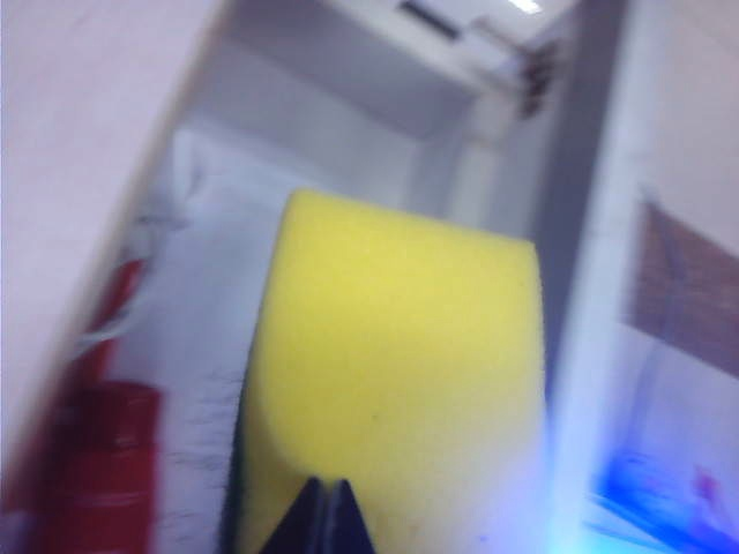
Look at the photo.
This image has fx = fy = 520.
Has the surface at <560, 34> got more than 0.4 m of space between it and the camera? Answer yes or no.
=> no
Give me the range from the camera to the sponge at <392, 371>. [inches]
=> It's 4.3 in away.
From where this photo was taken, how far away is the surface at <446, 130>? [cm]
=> Depth: 29.3 cm.
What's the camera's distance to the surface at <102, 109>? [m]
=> 0.097 m.
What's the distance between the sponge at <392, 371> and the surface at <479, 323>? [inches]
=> My estimate is 1.0 in.
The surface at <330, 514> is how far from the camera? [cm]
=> I'd estimate 8.6 cm.
